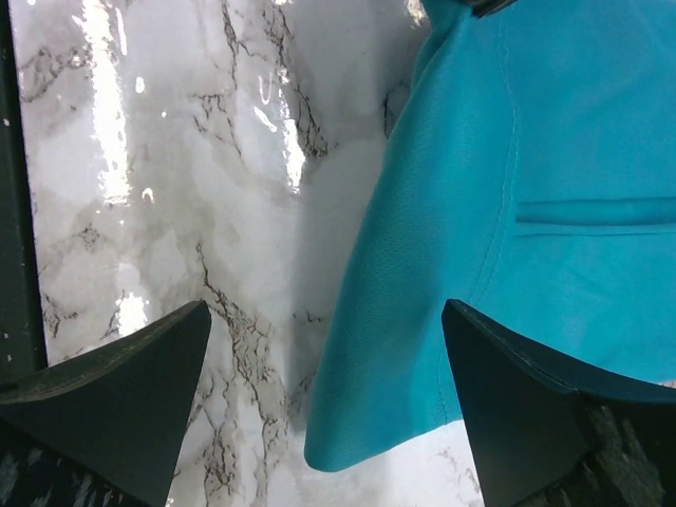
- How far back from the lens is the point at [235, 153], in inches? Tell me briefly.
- The camera is separated from the point at [235, 153] by 6.9 inches.
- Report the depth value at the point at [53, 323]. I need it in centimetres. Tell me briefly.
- Measured from the camera, the point at [53, 323] is 16.2 centimetres away.
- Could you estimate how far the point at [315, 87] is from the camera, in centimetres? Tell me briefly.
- The distance from the camera to the point at [315, 87] is 18.3 centimetres.
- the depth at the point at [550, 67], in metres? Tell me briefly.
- Seen from the camera, the point at [550, 67] lies at a depth of 0.196 metres.
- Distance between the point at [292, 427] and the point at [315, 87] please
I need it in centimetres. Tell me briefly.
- Straight-line distance, the point at [292, 427] to the point at [315, 87]: 15.4 centimetres.
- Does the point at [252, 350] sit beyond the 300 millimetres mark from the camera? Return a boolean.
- false
